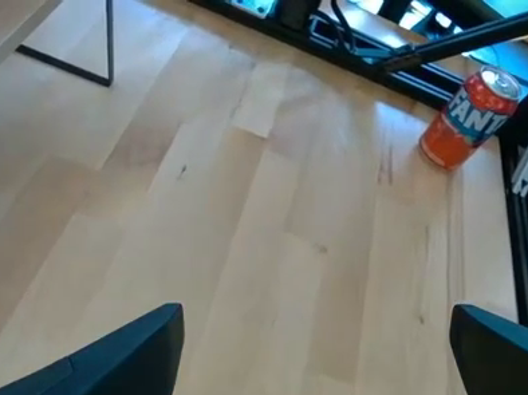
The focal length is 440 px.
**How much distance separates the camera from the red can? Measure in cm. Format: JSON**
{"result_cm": 48.5}

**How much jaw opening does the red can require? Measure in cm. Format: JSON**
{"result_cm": 6.3}

